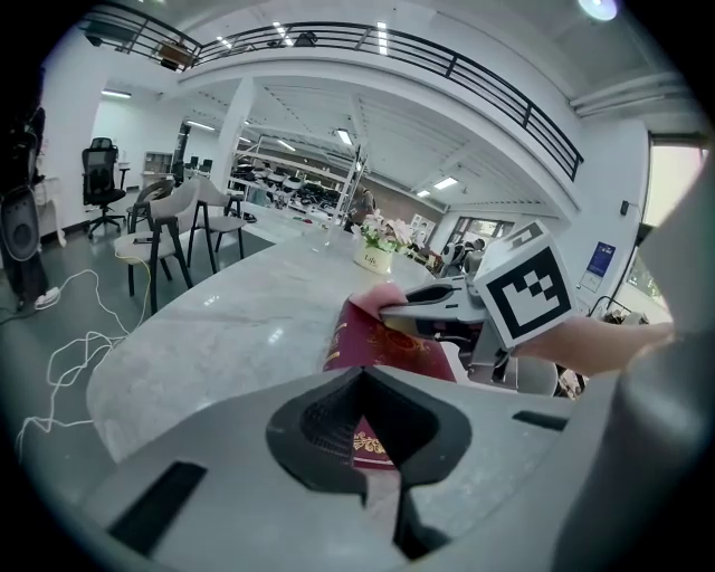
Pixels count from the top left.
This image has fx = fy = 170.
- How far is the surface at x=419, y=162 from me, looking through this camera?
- About 345.0cm.
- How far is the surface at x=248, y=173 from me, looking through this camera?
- About 197.1cm.
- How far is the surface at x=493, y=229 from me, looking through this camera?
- About 347.6cm.
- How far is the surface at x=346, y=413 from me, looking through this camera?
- About 8.2cm.
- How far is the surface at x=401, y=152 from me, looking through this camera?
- About 334.9cm.
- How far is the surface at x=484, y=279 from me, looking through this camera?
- About 10.1cm.
